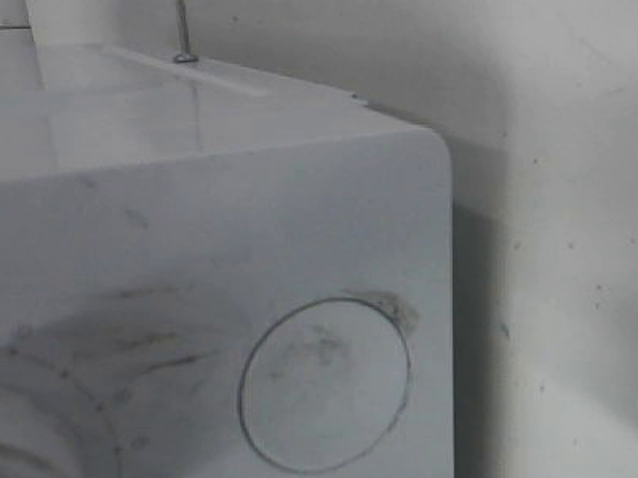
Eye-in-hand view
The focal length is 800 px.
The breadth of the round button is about 0.036 m.
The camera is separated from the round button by 0.153 m.
